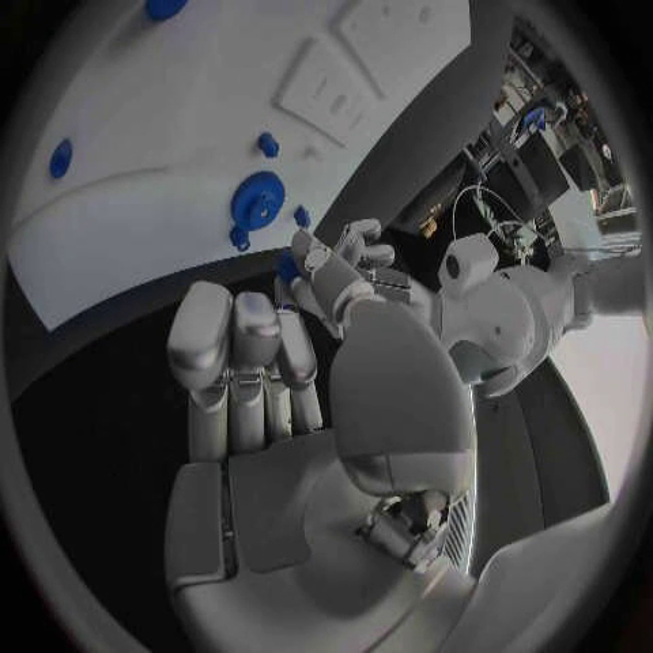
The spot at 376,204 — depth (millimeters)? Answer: 395
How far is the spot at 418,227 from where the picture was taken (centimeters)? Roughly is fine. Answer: 144
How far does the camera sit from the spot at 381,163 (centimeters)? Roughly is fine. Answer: 26
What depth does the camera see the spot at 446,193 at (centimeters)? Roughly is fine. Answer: 101
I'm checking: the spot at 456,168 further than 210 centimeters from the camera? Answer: no
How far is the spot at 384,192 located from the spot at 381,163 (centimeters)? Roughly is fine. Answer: 11
